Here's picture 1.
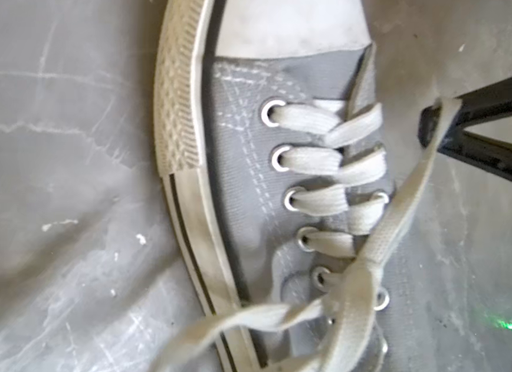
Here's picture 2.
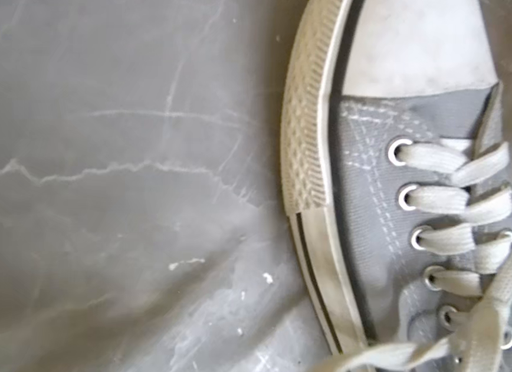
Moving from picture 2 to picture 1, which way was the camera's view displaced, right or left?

right

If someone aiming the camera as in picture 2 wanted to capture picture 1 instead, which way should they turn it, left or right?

right

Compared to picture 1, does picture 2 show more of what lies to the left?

yes

